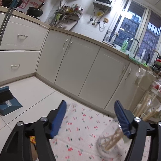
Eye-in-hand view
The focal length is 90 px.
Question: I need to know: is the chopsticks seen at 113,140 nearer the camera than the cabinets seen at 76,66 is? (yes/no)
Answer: Yes

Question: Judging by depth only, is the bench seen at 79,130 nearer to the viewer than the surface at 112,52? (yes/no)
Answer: Yes

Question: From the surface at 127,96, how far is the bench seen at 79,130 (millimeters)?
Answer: 945 mm

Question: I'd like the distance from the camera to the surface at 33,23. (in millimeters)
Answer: 756 mm

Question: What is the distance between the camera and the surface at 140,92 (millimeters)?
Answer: 882 mm

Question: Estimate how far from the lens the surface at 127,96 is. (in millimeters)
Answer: 974 mm

